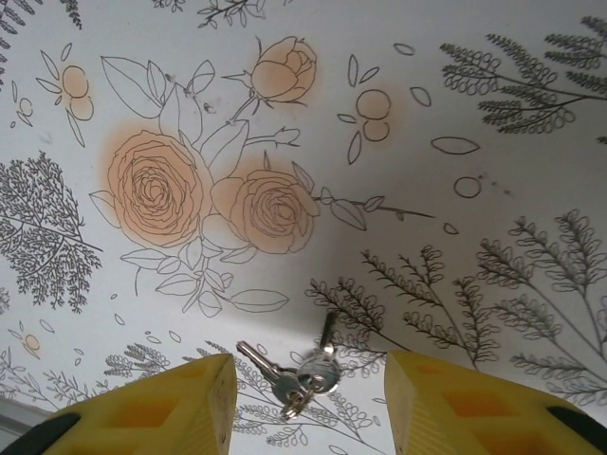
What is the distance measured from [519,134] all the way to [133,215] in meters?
0.12

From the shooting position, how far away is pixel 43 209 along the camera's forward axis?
5.43 inches

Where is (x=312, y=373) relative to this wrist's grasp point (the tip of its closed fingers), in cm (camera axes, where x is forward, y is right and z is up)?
(2.7, 0.1, -1.2)

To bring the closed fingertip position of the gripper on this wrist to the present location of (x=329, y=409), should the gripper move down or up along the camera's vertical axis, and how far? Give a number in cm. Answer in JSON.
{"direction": "down", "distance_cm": 2.5}

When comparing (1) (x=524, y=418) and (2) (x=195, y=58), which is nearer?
(1) (x=524, y=418)

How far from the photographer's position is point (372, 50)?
0.09 metres

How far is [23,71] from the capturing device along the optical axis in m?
0.12

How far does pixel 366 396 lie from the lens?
11.8cm

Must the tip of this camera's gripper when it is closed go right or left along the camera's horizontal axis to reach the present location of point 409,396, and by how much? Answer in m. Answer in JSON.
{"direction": "right", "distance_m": 0.020}

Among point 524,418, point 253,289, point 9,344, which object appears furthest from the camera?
point 9,344

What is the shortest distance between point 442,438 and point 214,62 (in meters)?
0.10

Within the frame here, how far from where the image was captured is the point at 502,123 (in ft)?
0.29

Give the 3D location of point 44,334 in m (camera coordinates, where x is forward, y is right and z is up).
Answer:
(0.156, -0.112, -0.045)

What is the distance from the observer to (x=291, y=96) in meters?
0.10

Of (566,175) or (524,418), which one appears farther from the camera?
(566,175)

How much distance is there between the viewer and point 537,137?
0.286 feet

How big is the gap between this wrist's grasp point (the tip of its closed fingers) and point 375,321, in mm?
27

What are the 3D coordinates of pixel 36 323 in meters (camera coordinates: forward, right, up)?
(0.156, -0.115, -0.041)

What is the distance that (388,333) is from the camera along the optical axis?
0.11 meters

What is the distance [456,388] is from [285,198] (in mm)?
65

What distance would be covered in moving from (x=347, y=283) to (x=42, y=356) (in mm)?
143

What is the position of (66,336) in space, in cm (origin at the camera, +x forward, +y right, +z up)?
(15.2, -9.9, -4.5)

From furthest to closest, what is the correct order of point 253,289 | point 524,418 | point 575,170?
point 253,289 → point 575,170 → point 524,418

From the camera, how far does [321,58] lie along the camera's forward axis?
0.10 metres

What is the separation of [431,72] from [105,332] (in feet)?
0.48

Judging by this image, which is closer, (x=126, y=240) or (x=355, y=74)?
(x=355, y=74)
